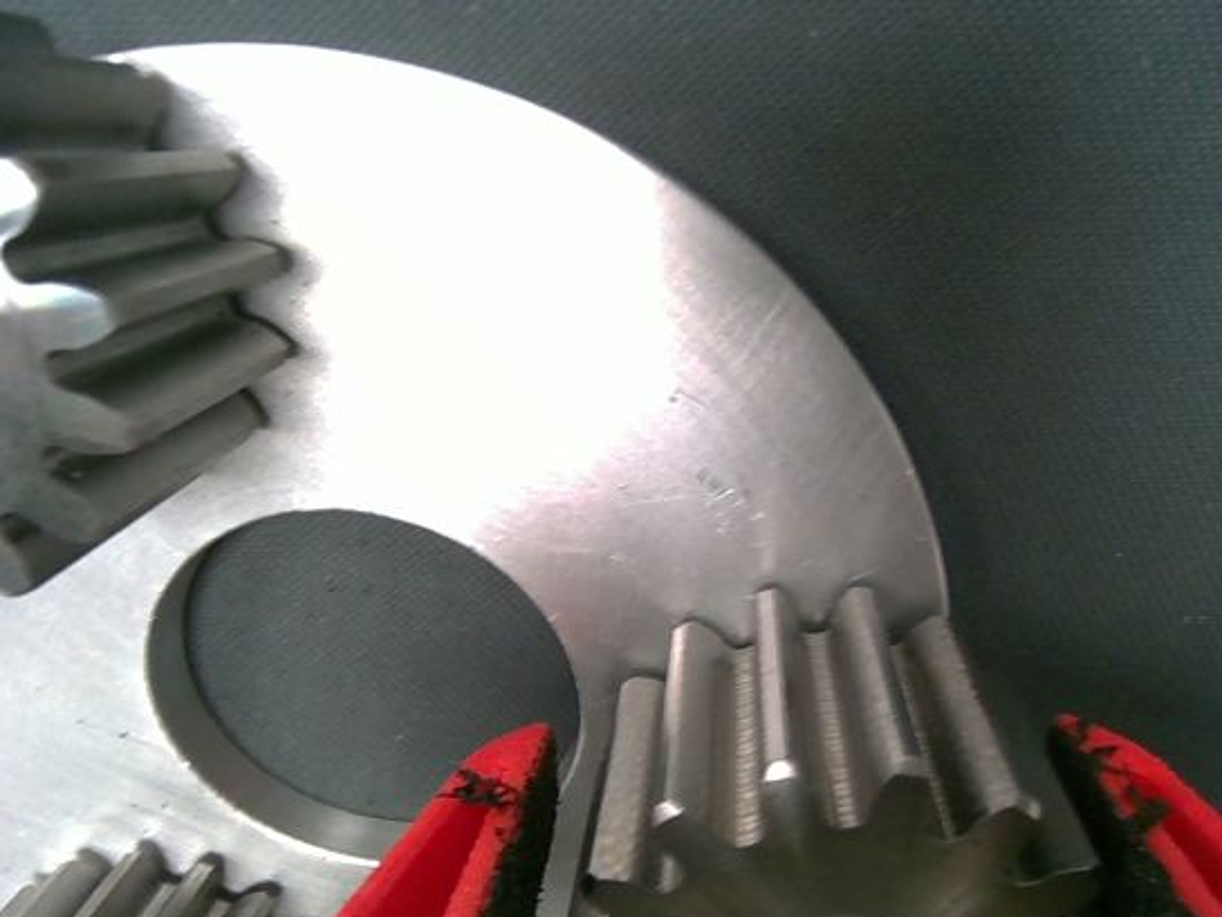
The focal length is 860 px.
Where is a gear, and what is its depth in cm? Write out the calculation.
Location: (815, 891)
Opposite edges: (593, 832), (1039, 832)
Size in pixels = 1039 - 593 = 446 px
Physical size ≈ 3.9 cm
Depth = focal length × physical size / size in pixels = 860 × 3.9 / 446 = 7.5 cm
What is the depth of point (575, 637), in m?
0.098
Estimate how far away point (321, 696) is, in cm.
11.0
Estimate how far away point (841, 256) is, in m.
0.088
